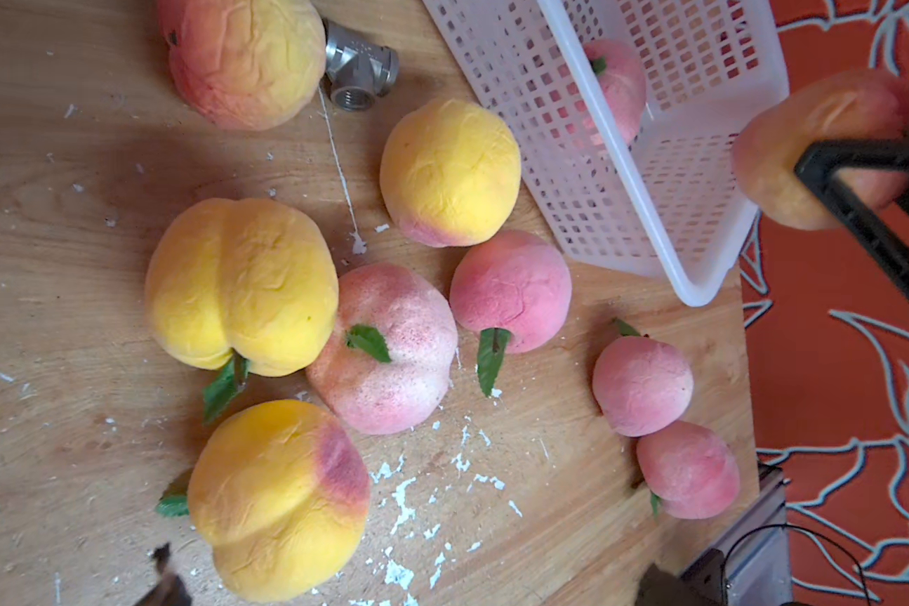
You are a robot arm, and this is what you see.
1. how do i move the hand so it points straight at the yellow toy peaches at (244, 282), left/right and up/down
(in cm) Use a full sentence.
Along its own axes, the gripper should go toward the yellow toy peaches at (244, 282) by 5.8 cm to the left and 2.4 cm up.
2. How far is it, along the gripper's heading, from the fingertips to the yellow toy peaches at (244, 282), in cm? Use a full sentence.
Along where the gripper points, the separation between its tips and the yellow toy peaches at (244, 282) is 10.3 cm.
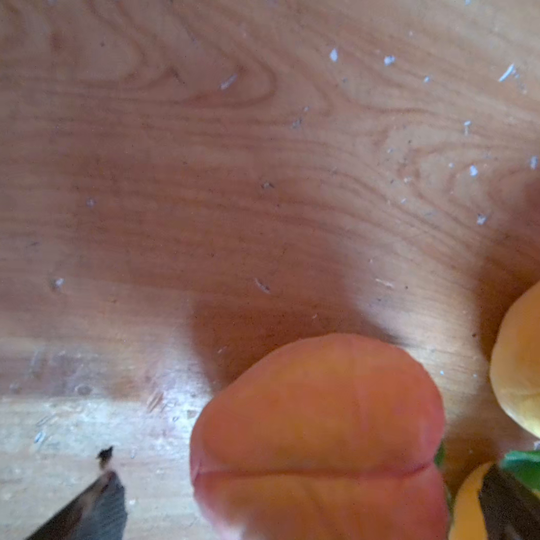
3. how do i move the hand so it points straight at the orange-red peach at (318, 464), left/right and up/down
(in cm) Use a full sentence.
Along its own axes, the gripper should go toward the orange-red peach at (318, 464) by 0.6 cm to the right and 2.3 cm up.
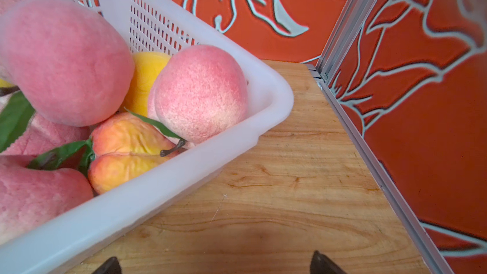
4. how do i move the hand so it points straight at the piled peaches at (64, 59), left/right and up/down
(in cm) Use a full sentence.
Along its own axes, the gripper should go toward the piled peaches at (64, 59) by 8.4 cm to the left and 8.4 cm up.
